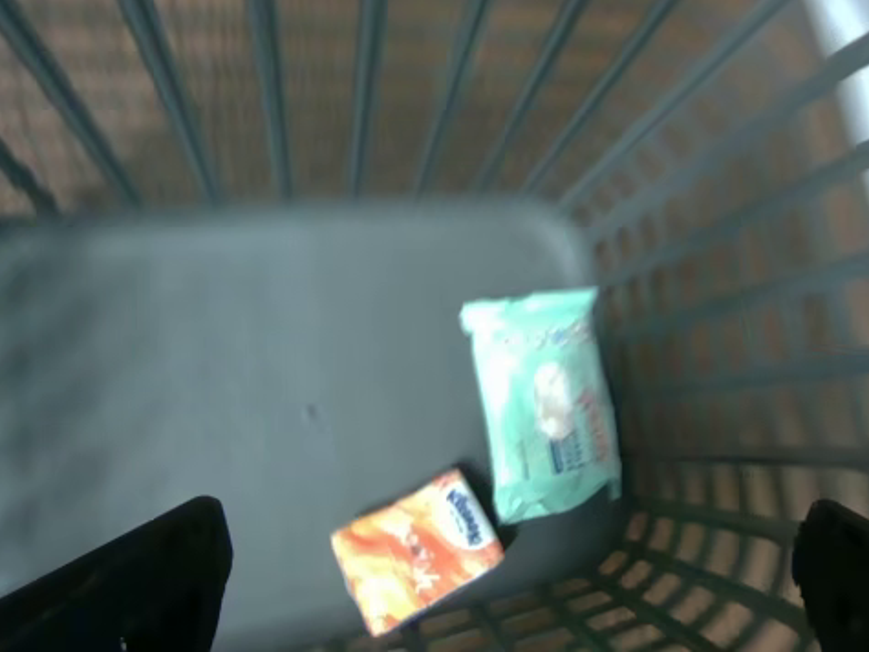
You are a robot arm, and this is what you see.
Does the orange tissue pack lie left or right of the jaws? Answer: left
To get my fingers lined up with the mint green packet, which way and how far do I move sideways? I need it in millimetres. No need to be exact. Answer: 20 millimetres right
